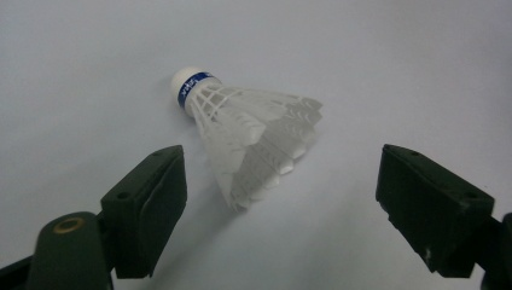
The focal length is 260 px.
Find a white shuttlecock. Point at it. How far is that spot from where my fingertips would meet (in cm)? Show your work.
Where the fingertips would meet: at (278, 162), depth ≈ 11.4 cm
White shuttlecock: at (255, 123), depth ≈ 10.3 cm
Forward = object depth - fingertip depth = 10.3 - 11.4 = -1.1 cm
Right of the fingertips ≈ -1.0 cm
Down from the fingertips ≈ -1.6 cm
Total distance = √(forward² + right² + down²) = √((-1.1)² + (-1.0)² + (-1.6)²) = 2.2 cm
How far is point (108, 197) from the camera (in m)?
0.06
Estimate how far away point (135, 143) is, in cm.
14.4
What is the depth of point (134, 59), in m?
0.17
